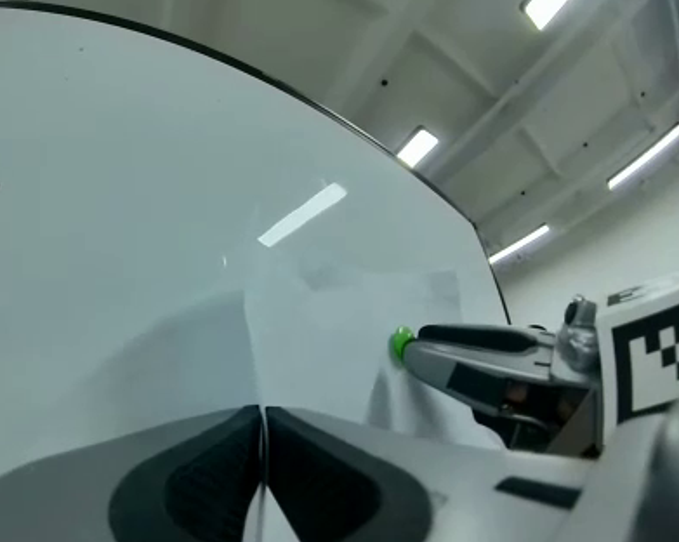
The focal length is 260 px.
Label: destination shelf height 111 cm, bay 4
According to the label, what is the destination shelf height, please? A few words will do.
111 cm

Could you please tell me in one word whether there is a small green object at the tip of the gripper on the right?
Yes

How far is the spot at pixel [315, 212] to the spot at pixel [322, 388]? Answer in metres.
0.142 m.

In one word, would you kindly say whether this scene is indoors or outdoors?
Indoors

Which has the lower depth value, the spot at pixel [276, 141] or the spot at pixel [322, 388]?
The spot at pixel [322, 388].

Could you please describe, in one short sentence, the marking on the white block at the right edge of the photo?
It has a black and white pattern of squares inside a thick black border.

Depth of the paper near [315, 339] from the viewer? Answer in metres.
0.166 m.

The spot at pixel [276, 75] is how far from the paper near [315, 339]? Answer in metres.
2.690 m.

